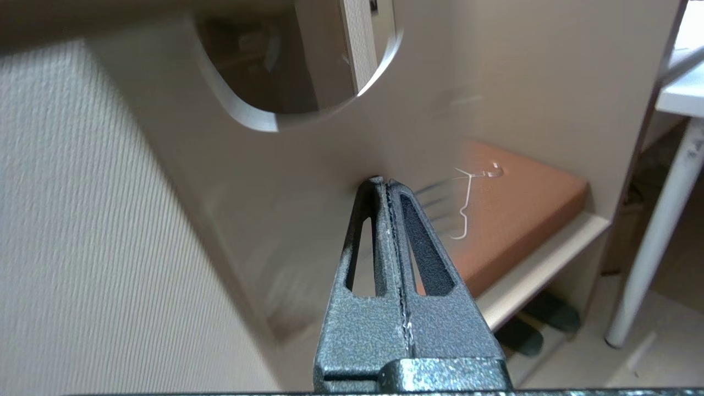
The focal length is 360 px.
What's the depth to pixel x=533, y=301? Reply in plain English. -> The depth of pixel x=533, y=301 is 100.2 cm.
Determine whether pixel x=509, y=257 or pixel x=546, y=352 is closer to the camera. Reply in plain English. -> When pixel x=509, y=257 and pixel x=546, y=352 are compared by distance to the camera, the closer is pixel x=509, y=257.
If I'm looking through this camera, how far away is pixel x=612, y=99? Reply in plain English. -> The distance from the camera to pixel x=612, y=99 is 67.5 cm.
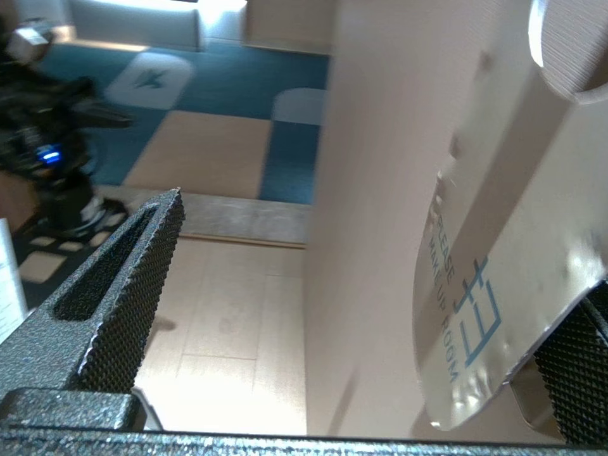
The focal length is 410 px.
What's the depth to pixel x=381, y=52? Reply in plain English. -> The depth of pixel x=381, y=52 is 46.3 cm.
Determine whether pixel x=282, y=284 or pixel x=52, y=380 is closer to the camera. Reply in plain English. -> When pixel x=282, y=284 and pixel x=52, y=380 are compared by distance to the camera, the closer is pixel x=52, y=380.
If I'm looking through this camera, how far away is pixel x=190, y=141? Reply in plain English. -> The distance from the camera to pixel x=190, y=141 is 192.8 cm.
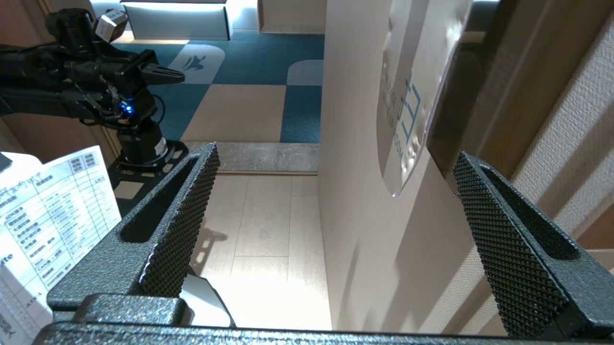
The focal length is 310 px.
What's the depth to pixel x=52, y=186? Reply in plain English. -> The depth of pixel x=52, y=186 is 37.0 cm.
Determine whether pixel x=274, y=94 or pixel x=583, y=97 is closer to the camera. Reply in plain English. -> When pixel x=274, y=94 and pixel x=583, y=97 are compared by distance to the camera, the closer is pixel x=583, y=97.
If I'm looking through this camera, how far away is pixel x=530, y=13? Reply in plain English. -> The distance from the camera to pixel x=530, y=13 is 11.1 cm.
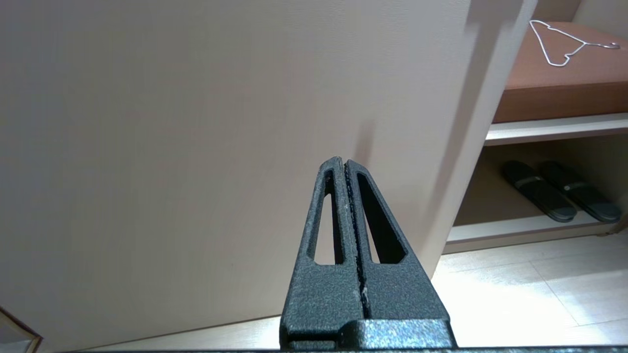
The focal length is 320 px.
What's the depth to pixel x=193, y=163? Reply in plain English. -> The depth of pixel x=193, y=163 is 49.0 cm.
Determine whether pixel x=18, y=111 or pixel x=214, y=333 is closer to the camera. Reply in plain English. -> When pixel x=18, y=111 and pixel x=214, y=333 are compared by distance to the camera, the closer is pixel x=18, y=111.
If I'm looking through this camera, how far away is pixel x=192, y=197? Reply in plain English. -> The distance from the camera to pixel x=192, y=197 is 53.3 cm.
